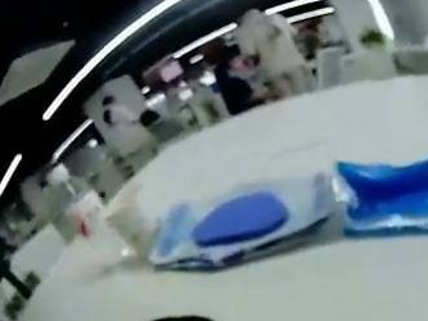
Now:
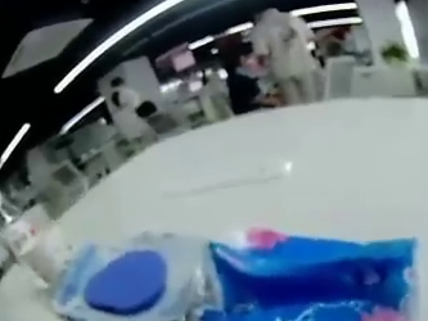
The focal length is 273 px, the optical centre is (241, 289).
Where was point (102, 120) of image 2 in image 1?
[92, 141]
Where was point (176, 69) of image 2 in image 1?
[165, 81]
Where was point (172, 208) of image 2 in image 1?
[243, 174]
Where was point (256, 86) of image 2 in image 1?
[248, 86]
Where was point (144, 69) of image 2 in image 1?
[129, 87]
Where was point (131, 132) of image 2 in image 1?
[128, 147]
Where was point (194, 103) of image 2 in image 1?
[187, 111]
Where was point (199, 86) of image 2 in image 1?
[189, 94]
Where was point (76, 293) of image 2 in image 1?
[178, 243]
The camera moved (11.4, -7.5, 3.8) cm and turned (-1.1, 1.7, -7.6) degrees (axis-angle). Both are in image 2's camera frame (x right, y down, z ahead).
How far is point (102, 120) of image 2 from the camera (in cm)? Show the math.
Match in image 1: (92, 141)
Lens distortion: too large to triangulate
Depth ≈ 365.5 cm
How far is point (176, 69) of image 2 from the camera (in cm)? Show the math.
Match in image 1: (165, 81)
Lens distortion: too large to triangulate
Depth ≈ 251.4 cm
